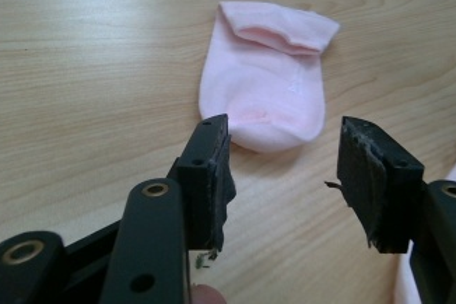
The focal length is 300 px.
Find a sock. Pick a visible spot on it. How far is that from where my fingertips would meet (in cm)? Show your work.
Where the fingertips would meet: pixel (282, 153), depth: about 11.2 cm
Sock: pixel (262, 79), depth: about 18.9 cm
Ahead = object depth - fingertip depth = 18.9 - 11.2 = 7.7 cm
Right of the fingertips: about -0.5 cm
Down from the fingertips: about -4.2 cm
Straight-line distance = sqrt(ahead^2 + right^2 + down^2) = sqrt(7.7^2 + (-0.5)^2 + (-4.2)^2) = 8.8 cm
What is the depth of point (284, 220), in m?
0.143
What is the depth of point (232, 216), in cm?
13.7
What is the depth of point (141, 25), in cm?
19.2
